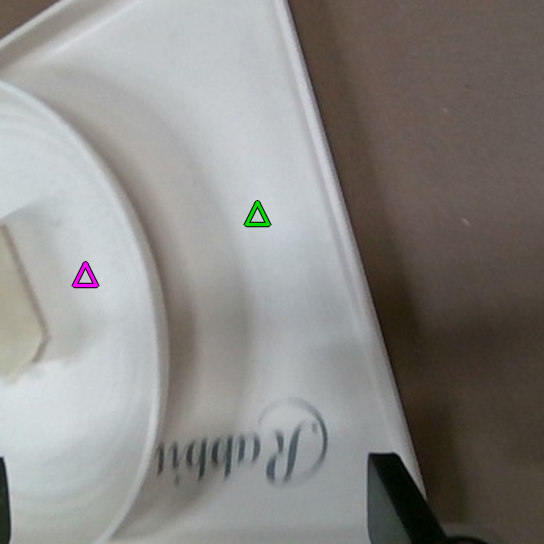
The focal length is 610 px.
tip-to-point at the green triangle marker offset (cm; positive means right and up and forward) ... [2.1, 6.5, 4.5]
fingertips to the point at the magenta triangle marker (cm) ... 10.2
